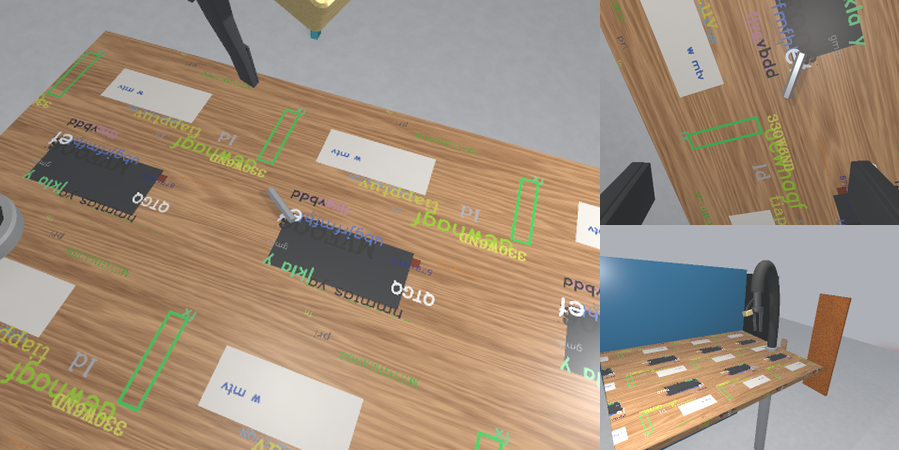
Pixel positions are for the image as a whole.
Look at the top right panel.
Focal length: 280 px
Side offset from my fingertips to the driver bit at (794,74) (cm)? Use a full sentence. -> Compared with the fingertips, the driver bit at (794,74) sits off to the side by 4.5 cm right.
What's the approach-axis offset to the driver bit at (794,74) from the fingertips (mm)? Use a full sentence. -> Along the gripper's pointing direction, the driver bit at (794,74) lies ahead of the fingertips by 201 mm.
